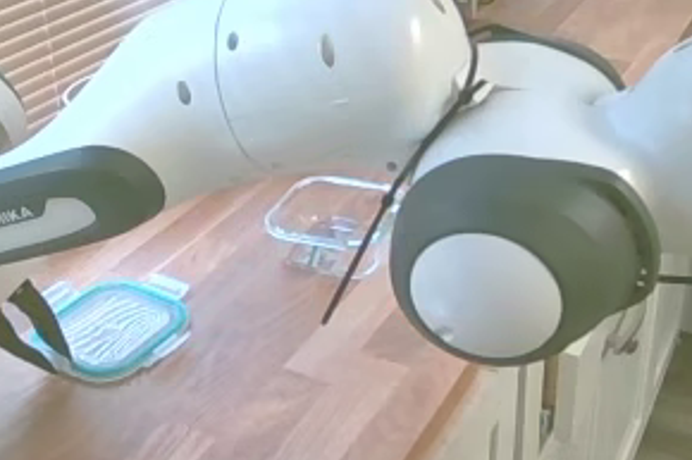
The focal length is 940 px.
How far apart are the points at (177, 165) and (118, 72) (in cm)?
5.9
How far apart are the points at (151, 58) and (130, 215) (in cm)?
8.4
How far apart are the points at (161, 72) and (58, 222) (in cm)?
10.1
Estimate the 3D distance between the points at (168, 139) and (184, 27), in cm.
5.9
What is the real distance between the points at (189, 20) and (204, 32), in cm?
1.5
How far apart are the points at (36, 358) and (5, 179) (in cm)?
37.0
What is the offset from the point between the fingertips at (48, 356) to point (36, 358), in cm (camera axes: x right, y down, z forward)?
-0.4, -0.3, -2.3
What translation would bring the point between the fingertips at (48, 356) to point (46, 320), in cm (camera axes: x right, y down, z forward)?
0.4, -3.6, -2.3
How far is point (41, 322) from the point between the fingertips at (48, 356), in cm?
4.4
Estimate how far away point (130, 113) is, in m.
0.484
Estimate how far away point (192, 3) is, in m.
0.499
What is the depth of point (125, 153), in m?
0.486
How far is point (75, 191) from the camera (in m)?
0.487
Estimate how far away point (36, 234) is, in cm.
51.4
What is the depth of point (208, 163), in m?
0.496
